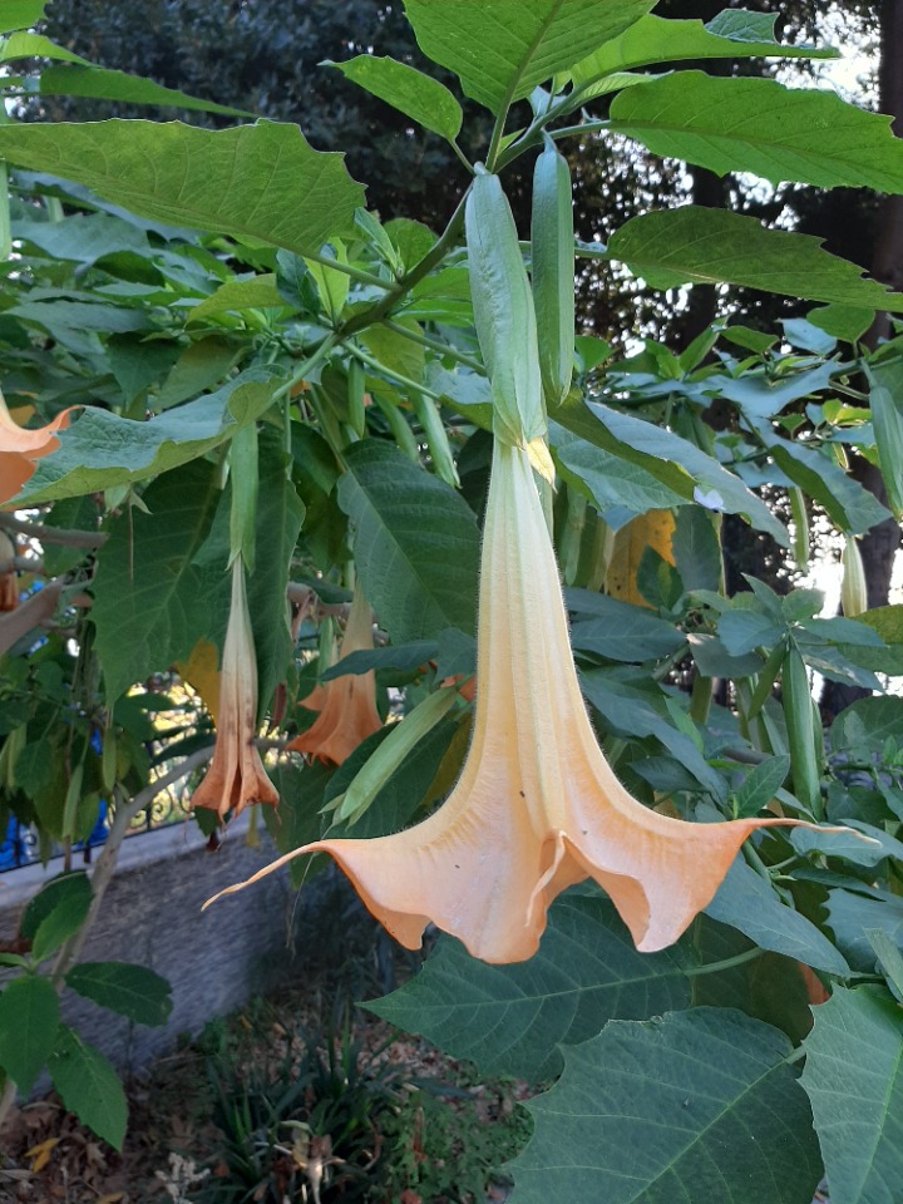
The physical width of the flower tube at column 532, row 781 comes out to 6.2 inches.
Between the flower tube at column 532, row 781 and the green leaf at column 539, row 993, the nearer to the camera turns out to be the flower tube.
